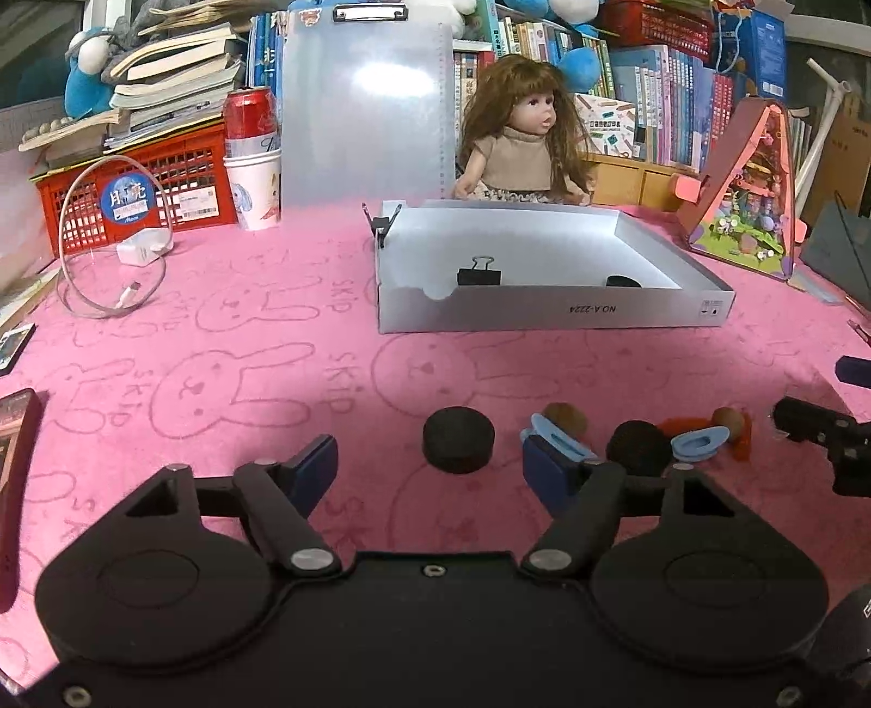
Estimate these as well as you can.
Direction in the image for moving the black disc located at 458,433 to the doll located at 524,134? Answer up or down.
Up

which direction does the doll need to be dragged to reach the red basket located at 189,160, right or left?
Left

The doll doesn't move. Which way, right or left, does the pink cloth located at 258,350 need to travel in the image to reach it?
Right

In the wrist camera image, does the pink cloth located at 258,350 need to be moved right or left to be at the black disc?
Right

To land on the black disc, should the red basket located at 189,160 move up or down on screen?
Down

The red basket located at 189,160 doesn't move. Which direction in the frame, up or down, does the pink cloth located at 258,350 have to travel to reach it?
Up

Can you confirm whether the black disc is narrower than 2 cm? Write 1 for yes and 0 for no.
0

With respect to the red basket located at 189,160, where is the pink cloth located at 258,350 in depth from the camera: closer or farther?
Closer

